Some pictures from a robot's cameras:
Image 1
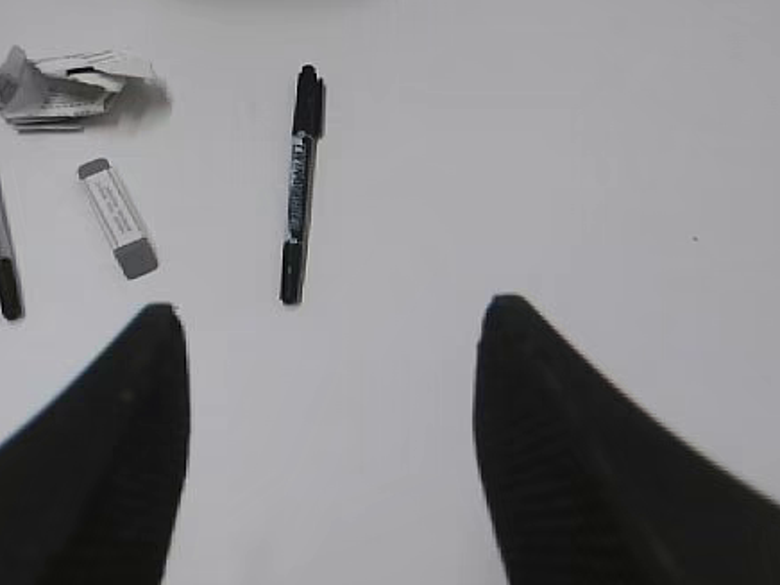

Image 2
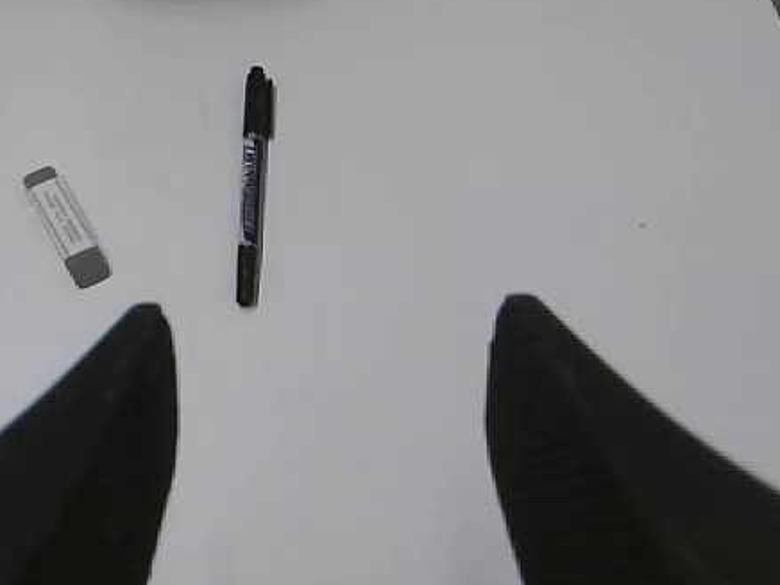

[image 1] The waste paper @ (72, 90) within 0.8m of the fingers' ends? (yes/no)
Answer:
yes
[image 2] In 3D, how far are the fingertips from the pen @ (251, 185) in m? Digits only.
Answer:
0.291
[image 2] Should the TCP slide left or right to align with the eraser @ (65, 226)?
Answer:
left
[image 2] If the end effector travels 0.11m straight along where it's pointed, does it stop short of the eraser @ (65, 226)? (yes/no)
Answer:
yes
